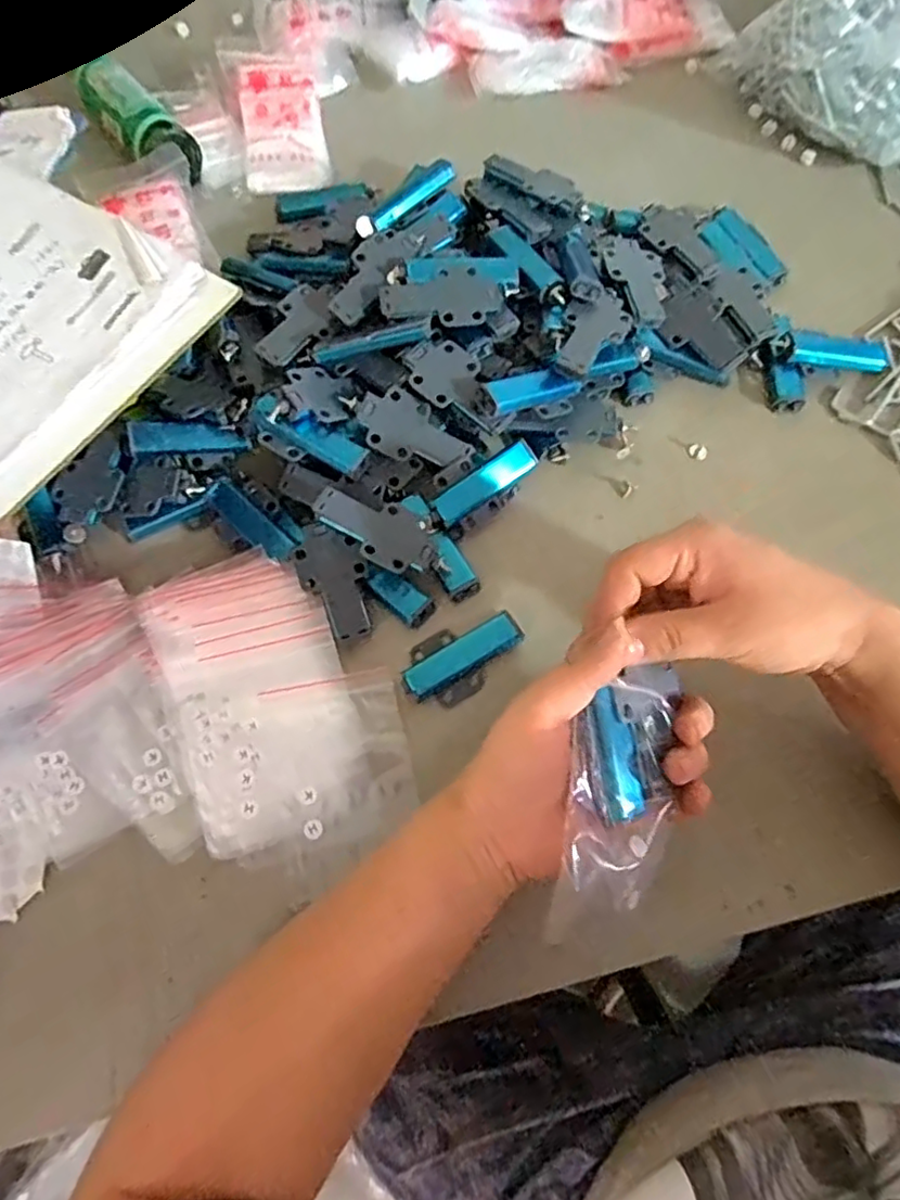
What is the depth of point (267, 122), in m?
0.547
